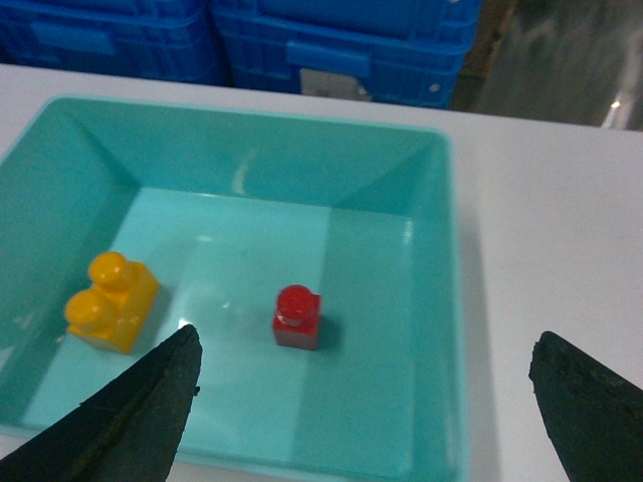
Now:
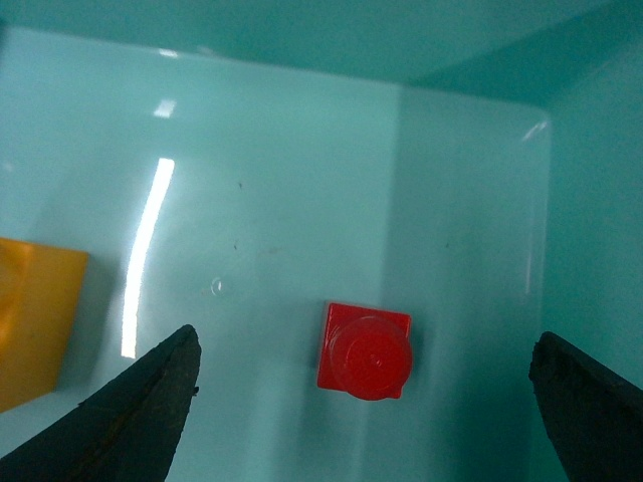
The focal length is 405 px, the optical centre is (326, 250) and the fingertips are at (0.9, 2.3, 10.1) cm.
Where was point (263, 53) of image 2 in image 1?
[262, 194]
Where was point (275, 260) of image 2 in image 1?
[259, 289]
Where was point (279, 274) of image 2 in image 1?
[261, 296]
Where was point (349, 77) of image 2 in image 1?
[304, 204]
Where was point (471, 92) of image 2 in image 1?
[365, 209]
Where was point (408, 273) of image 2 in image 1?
[332, 295]
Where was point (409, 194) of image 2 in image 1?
[333, 257]
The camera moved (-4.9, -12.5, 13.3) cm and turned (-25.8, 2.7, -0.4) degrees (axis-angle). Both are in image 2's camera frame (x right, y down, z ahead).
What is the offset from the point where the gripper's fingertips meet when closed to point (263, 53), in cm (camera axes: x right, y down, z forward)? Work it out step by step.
Same point in image 1: (262, 194)
Lens distortion: small
With the camera's turn undone = (262, 194) rotated by (25.8, -2.7, 0.4) degrees = (229, -22)
Parallax in y = -22 - 53 = -75 px
Pixels from centre = -22 - 250 = -272 px
Depth = (focal length * move down - pixels from centre * move ahead) / parallax = (405 * (-12.5) - (-272) * 13.3) / (-75) = (-5062.5 - (-3617.6)) / (-75) = -1444.9 / (-75) = 19.3 cm
Right of the camera = (x - centre x) * depth / focal length = (263 - 326) * 19.3 / 405 = -3.0 cm
Down from the camera = (y - centre y) * depth / focal length = (53 - 250) * 19.3 / 405 = -9.4 cm
Offset = (right, down, depth) - fingertips = (-3.0, -9.4, 19.3) - (0.9, 2.3, 10.1) = (-3.9, -11.7, 9.2) cm
Would closing now pinch that exact spot? no
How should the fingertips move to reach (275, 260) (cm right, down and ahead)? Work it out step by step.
Same point in image 1: (259, 289)
Lens distortion: small
With the camera's turn undone = (259, 289) rotated by (25.8, -2.7, 0.4) degrees = (234, 99)
Parallax in y = 99 - 260 = -161 px
Pixels from centre = 99 - 250 = -151 px
Depth = (focal length * move down - pixels from centre * move ahead) / parallax = (405 * (-12.5) - (-151) * 13.3) / (-161) = (-5062.5 - (-2008.3)) / (-161) = -3054.2 / (-161) = 19.0 cm
Right of the camera = (x - centre x) * depth / focal length = (275 - 326) * 19.0 / 405 = -2.4 cm
Down from the camera = (y - centre y) * depth / focal length = (260 - 250) * 19.0 / 405 = 0.5 cm
Offset = (right, down, depth) - fingertips = (-2.4, 0.5, 19.0) - (0.9, 2.3, 10.1) = (-3.3, -1.8, 8.9) cm
Would closing now pinch that exact spot? no
